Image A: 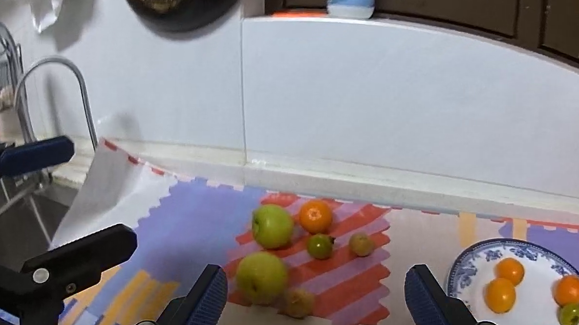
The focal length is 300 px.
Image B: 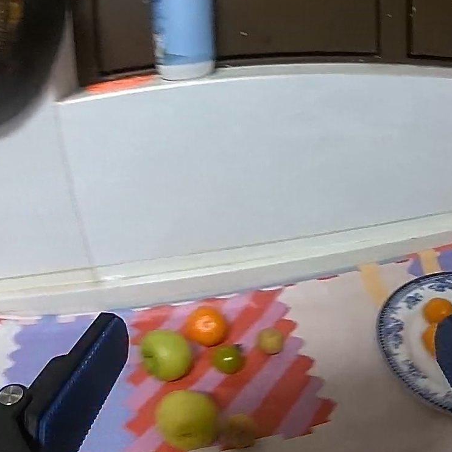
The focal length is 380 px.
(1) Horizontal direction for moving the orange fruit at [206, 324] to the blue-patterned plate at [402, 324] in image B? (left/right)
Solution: right
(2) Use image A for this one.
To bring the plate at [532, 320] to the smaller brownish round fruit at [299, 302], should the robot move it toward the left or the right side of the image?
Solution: left
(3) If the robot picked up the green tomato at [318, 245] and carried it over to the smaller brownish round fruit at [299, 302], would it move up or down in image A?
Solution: down
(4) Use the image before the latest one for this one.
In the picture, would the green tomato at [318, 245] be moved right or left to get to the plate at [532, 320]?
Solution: right
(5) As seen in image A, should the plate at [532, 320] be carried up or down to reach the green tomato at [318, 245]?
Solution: up
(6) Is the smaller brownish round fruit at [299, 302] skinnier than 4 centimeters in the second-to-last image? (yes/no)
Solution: Yes
